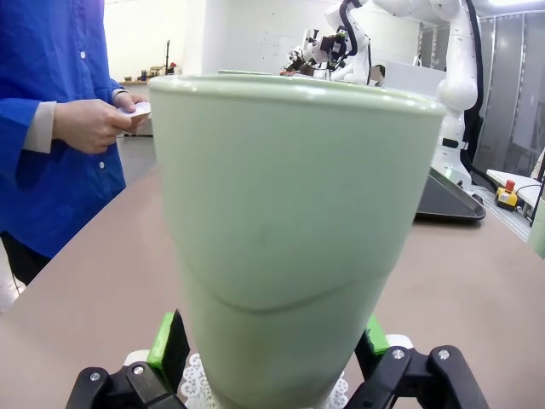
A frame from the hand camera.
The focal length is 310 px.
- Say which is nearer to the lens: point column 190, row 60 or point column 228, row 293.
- point column 228, row 293
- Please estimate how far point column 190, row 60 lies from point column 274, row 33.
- 1396 millimetres
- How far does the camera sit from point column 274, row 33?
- 4166 millimetres
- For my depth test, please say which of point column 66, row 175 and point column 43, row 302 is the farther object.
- point column 66, row 175
